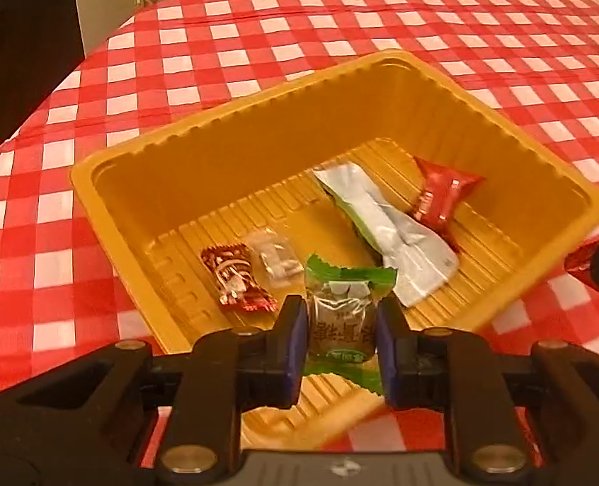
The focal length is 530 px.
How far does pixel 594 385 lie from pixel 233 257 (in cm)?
25.9

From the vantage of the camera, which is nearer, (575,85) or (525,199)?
(525,199)

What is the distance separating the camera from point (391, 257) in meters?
0.323

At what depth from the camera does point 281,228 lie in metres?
0.361

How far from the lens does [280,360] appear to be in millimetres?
106

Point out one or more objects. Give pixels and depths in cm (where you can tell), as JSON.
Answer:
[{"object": "red candy", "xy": [444, 196], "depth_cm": 34.0}, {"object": "small red-white candy", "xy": [233, 279], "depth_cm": 31.0}, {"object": "silver-green packet", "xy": [394, 221], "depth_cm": 33.5}, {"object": "orange plastic tray", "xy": [189, 150], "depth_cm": 33.2}, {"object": "clear wrapper", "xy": [277, 259]}, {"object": "green-wrapped candy", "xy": [341, 323], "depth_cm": 14.3}]

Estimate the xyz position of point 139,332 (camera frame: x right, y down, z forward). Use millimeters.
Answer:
(-95, 54, 303)

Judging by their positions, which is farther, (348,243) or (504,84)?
(504,84)

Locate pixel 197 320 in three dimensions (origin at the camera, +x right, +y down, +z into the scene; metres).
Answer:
(-0.061, 0.047, 0.310)

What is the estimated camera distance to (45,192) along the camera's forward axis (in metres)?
0.367

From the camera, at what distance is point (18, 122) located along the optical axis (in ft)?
5.008

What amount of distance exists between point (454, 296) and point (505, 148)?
0.111 m

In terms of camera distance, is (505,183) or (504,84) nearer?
(505,183)

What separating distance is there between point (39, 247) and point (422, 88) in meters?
0.306

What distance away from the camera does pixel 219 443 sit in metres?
0.068

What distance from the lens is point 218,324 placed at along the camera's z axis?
30.8cm

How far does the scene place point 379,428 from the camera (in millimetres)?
274

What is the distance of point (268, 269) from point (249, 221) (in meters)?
0.050
